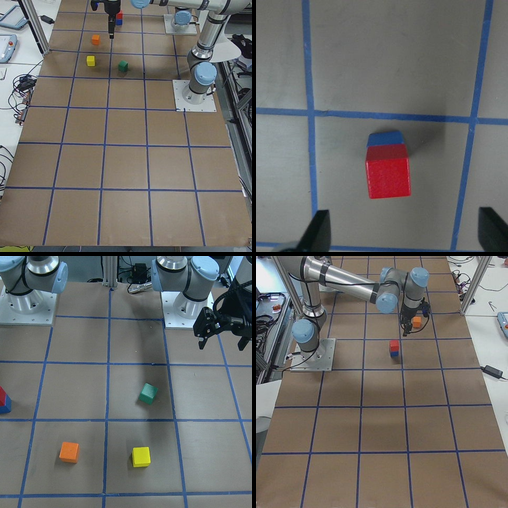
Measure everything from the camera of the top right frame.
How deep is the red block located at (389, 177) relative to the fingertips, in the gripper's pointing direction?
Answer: 4.6 inches
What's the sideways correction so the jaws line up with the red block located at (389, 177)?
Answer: 0.3 inches left
